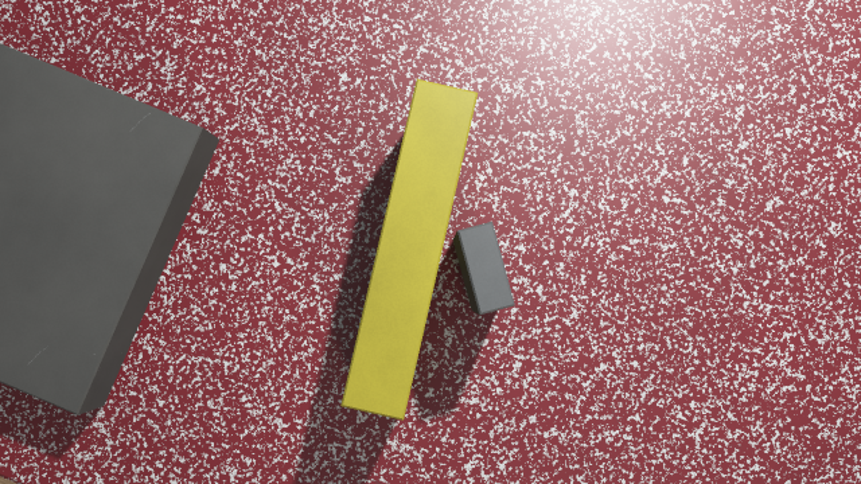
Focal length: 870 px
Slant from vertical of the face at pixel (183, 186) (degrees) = 1 deg
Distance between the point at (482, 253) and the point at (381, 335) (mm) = 52 millimeters
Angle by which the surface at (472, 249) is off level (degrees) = 1 deg
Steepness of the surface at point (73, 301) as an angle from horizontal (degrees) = 0 deg
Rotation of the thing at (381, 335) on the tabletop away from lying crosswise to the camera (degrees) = 77 deg
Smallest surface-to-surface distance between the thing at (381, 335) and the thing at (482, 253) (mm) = 4 millimeters
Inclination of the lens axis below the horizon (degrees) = 87 deg
